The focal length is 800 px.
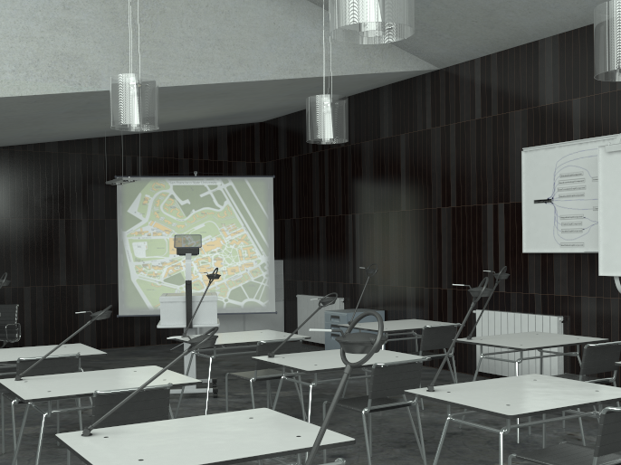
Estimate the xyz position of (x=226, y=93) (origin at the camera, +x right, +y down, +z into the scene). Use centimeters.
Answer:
(-85, -141, 818)

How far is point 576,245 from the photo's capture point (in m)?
7.10

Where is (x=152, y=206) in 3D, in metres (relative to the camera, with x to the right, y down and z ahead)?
(-2.03, -0.33, 10.30)

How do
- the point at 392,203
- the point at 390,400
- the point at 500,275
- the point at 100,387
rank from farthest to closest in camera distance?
the point at 392,203
the point at 500,275
the point at 390,400
the point at 100,387

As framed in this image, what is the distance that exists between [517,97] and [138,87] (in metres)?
3.80

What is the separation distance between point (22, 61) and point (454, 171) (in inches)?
173

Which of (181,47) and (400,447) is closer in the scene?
(400,447)

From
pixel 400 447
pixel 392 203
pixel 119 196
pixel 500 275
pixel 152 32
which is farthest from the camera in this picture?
pixel 119 196

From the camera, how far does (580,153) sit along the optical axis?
279 inches

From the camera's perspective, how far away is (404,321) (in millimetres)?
7370

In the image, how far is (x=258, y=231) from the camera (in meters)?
10.5

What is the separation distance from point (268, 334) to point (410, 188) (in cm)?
337

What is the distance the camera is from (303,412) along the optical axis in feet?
19.2

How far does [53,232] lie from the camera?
10.5 metres

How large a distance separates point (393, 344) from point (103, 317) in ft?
18.3

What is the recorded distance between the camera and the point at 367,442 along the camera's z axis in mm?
4503

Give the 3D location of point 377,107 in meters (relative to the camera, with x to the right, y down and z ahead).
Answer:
(0.80, -1.50, 9.70)

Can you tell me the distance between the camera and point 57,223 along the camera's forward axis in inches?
413

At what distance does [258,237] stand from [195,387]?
3.53m

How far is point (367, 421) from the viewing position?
6.15 metres

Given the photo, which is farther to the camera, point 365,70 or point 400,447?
point 365,70

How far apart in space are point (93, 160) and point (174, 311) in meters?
4.38

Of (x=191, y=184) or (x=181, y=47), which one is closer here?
(x=181, y=47)
